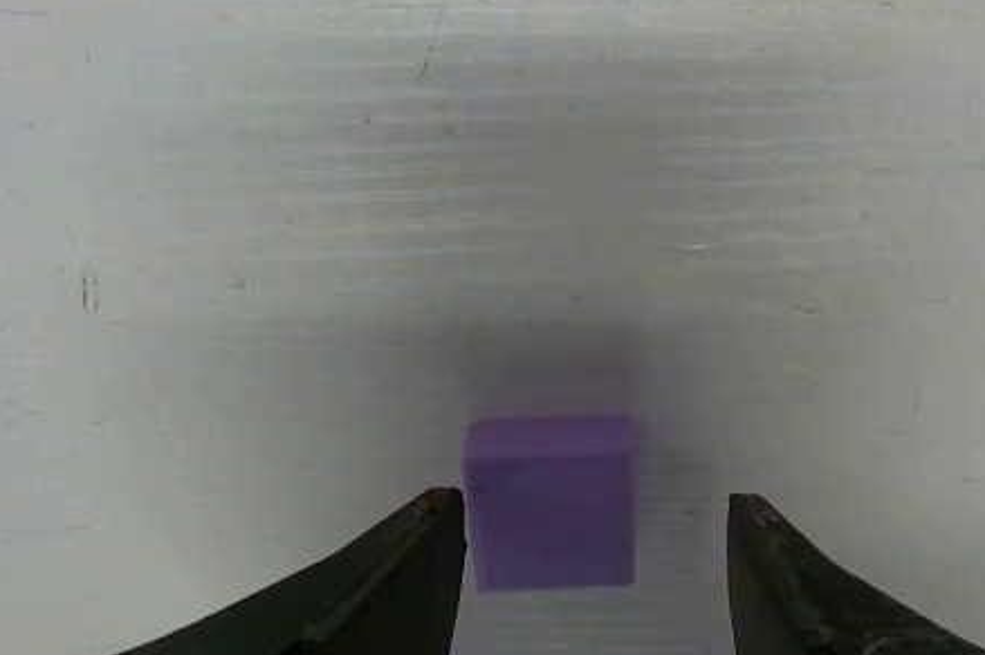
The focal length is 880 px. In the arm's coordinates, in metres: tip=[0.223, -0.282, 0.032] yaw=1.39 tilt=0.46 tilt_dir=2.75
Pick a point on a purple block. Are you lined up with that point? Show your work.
Purple block: at (546, 481)
Where the gripper would land: (588, 488)
Gap right in the image: about -0.007 m
Gap up in the image: about 0.002 m
Image right, in the arm's axes = (cos(yaw), sin(yaw)) = (cos(1.39), sin(1.39)) = (0.180, 0.984)
Image up, in the arm's axes = (-sin(yaw), cos(yaw)) = (-0.984, 0.180)
Move = gap right * image right + gap up * image up = -0.007 * (0.180, 0.984) + 0.002 * (-0.984, 0.180) = (-0.003, -0.007) m
Goal = tip + move = (0.223, -0.282) + (-0.003, -0.007) = (0.220, -0.289) m
Length of the move = sqrt((-0.003)^2 + (-0.007)^2) = 0.008 m
Lined up (within 0.02 m)? 0.008 < 0.02, so yes
